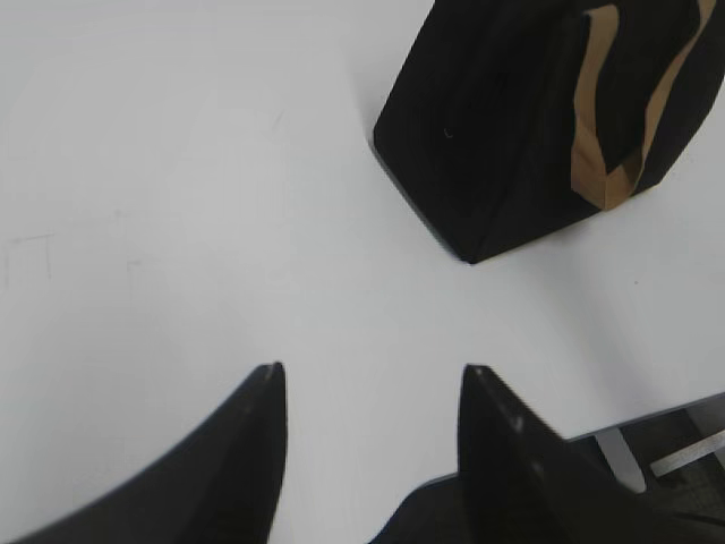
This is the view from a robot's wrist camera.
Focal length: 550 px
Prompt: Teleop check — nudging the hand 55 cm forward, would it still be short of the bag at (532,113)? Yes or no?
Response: no

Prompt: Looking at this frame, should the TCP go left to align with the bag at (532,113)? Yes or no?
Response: no

